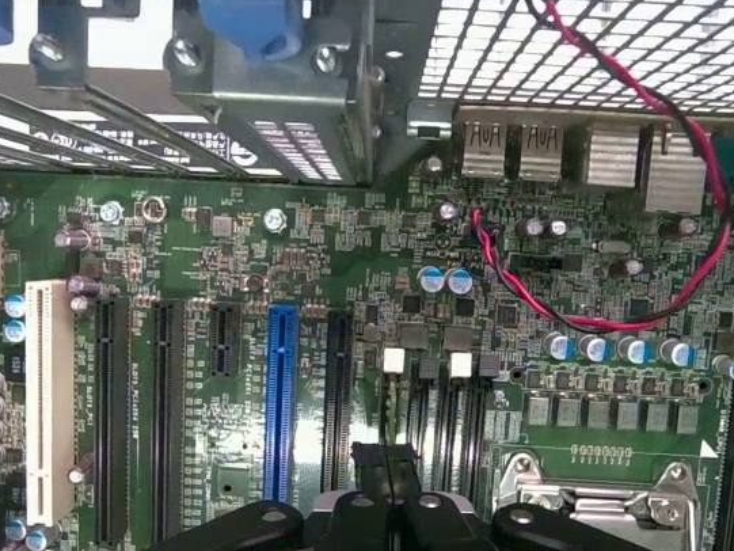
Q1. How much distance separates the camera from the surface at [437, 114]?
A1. 6.1in

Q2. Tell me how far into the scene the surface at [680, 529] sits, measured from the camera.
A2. 7.3in

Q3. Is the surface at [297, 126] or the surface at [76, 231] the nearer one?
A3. The surface at [297, 126]

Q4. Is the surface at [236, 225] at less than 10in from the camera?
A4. Yes

